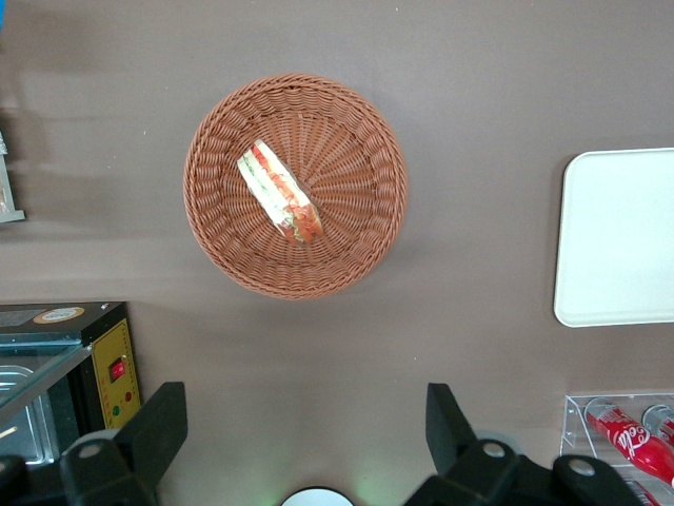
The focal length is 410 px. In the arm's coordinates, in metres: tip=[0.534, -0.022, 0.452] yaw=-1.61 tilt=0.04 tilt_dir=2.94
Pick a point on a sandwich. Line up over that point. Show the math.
Sandwich: pixel (280, 191)
Where the gripper would land: (331, 232)
Offset right in the picture ≈ -0.057 m
Offset up in the picture ≈ 0.065 m
Picture right, in the arm's axes = (cos(yaw), sin(yaw)) = (cos(-1.61), sin(-1.61)) = (-0.039, -0.999)
Picture up, in the arm's axes = (-sin(yaw), cos(yaw)) = (0.999, -0.039)
Move = offset right · picture right + offset up · picture up = -0.057 · (-0.039, -0.999) + 0.065 · (0.999, -0.039) = (0.067, 0.054) m
New position = tip + move = (0.534, -0.022) + (0.067, 0.054) = (0.601, 0.032) m
Length of the move = √(0.067² + 0.054²) = 0.086 m
Lined up already (within 0.02 m)? 0.086 ≥ 0.02, so no
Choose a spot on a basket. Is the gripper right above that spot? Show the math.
Basket: pixel (222, 244)
Where the gripper would land: (331, 232)
Offset right in the picture ≈ -0.152 m
Offset up in the picture ≈ -0.009 m
Picture right, in the arm's axes = (cos(yaw), sin(yaw)) = (cos(-1.61), sin(-1.61)) = (-0.039, -0.999)
Picture up, in the arm's axes = (-sin(yaw), cos(yaw)) = (0.999, -0.039)
Move = offset right · picture right + offset up · picture up = -0.152 · (-0.039, -0.999) + (-0.009) · (0.999, -0.039) = (-0.003, 0.152) m
New position = tip + move = (0.534, -0.022) + (-0.003, 0.152) = (0.531, 0.130) m
Length of the move = √((-0.003)² + 0.152²) = 0.152 m
Lined up (within 0.02 m)? 0.152 ≥ 0.02, so no
